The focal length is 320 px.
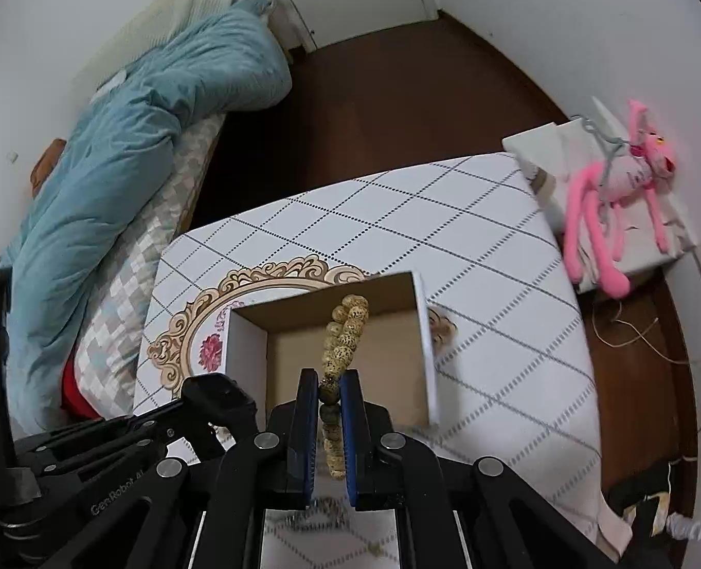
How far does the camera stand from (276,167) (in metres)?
1.186

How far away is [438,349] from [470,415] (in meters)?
0.068

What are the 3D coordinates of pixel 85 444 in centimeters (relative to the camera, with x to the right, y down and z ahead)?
(-14.9, 9.0, 11.4)

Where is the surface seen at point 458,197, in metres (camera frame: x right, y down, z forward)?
(0.125, -0.101, 0.343)

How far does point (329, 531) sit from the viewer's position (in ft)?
0.751

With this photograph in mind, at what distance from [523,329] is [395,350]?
123 millimetres

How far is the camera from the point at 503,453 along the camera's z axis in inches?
8.66

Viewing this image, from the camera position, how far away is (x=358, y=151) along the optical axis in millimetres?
1086

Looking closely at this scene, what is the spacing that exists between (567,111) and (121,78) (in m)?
2.317

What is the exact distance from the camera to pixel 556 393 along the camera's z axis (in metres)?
0.225

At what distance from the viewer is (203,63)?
0.743 m

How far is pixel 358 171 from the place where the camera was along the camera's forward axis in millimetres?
1039

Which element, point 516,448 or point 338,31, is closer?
point 516,448

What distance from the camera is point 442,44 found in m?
1.309

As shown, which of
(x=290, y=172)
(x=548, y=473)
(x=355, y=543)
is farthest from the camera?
(x=290, y=172)

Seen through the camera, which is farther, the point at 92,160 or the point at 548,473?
the point at 92,160

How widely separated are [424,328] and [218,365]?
25.1 centimetres

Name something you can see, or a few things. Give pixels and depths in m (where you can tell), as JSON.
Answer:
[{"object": "white diamond-patterned table", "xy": [485, 257], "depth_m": 0.302}, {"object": "pink plush toy", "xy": [619, 190]}, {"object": "tan beaded bracelet", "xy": [346, 329]}, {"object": "open cardboard box", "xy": [290, 349], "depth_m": 0.322}, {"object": "teal duvet", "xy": [125, 154], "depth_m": 0.442}]
